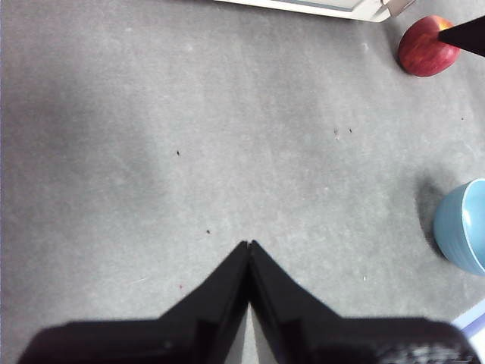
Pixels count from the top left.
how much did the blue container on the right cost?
can't tell from the photo
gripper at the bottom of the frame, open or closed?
closed
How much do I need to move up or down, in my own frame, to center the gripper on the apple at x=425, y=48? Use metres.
0.077m up
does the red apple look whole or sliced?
whole
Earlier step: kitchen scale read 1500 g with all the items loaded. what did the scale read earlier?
1500 g
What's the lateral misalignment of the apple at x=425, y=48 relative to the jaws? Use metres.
0.228m to the right
